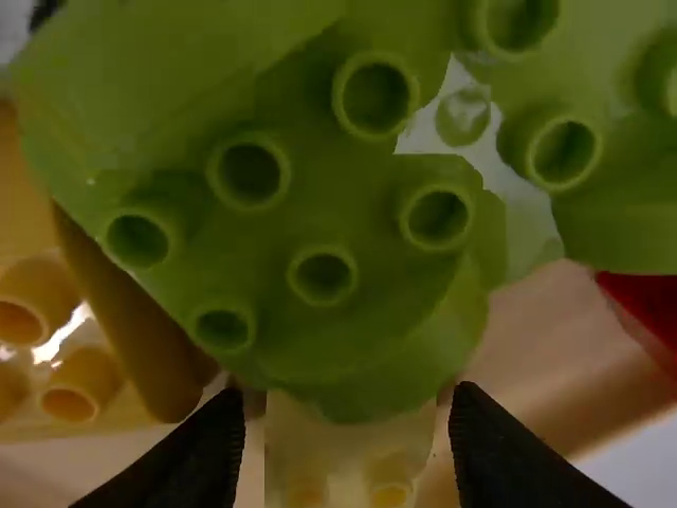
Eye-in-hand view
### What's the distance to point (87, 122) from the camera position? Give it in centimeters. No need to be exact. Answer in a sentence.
Point (87, 122) has a depth from the camera of 4 centimeters.

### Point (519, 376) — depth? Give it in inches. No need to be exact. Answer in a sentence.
Looking through the camera, point (519, 376) is about 4 inches away.

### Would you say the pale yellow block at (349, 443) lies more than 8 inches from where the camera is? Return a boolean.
False

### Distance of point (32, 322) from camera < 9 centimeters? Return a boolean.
True

